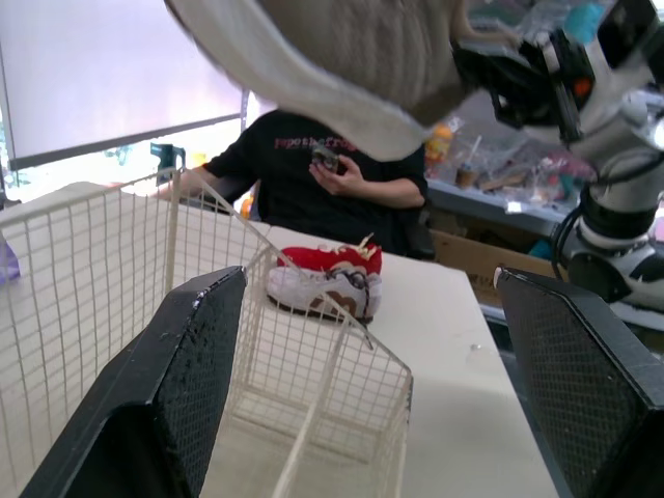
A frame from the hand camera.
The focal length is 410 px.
how far between the point at column 215, row 403 and the point at column 595, row 366
(in inches) approx. 2.6 inches
From this vantage point, how far off is the point at column 595, row 366? (in inches) approx. 2.5 inches
Camera distance of the point at column 624, row 118? (in inches) approx. 12.1 inches
Given the point at column 558, row 266 and the point at column 267, row 185, return the one farther from the camera. the point at column 267, row 185
Work out how far the point at column 215, row 403 is from the camera's viewpoint. (in inches) approx. 3.1 inches
